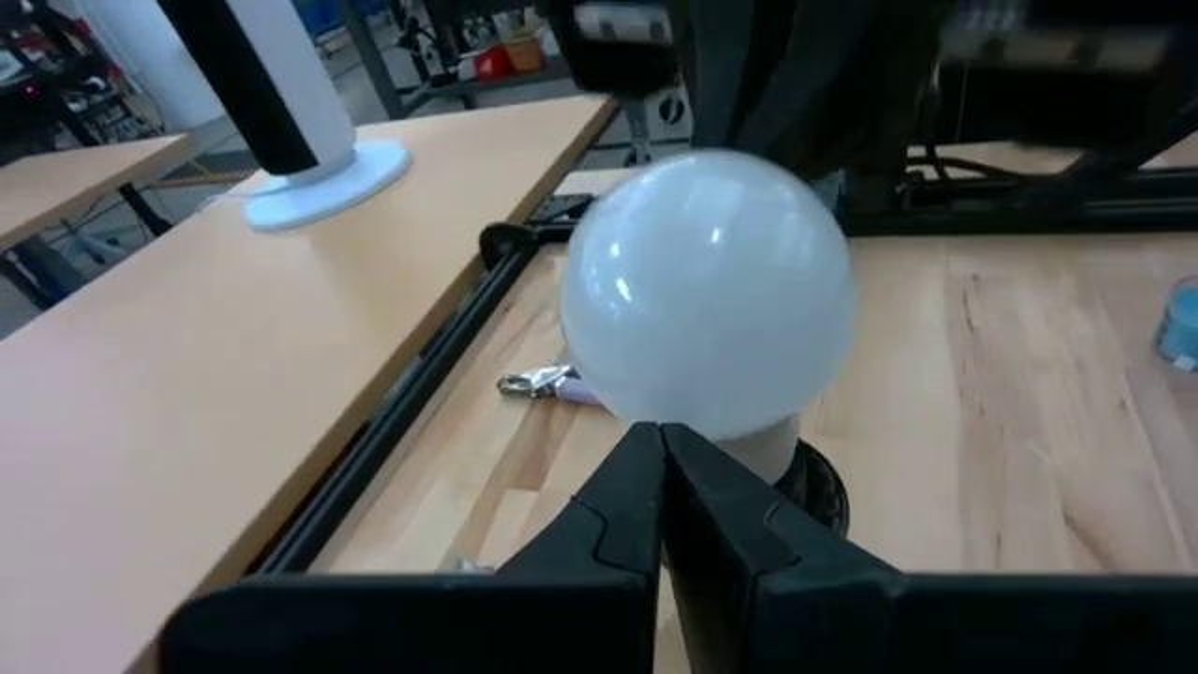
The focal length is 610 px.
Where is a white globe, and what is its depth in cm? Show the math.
Pixel: (708, 279)
Endpoints: (570, 260), (851, 325)
Span in the image = sqrt((851 - 570)^2 + (325 - 260)^2) = 288 px
Actual span: about 5.8 cm
Depth = focal length * actual span / span in the image = 610 * 5.8 / 288 = 12.3 cm
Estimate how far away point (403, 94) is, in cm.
293.9
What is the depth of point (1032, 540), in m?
0.33
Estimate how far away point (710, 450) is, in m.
0.09
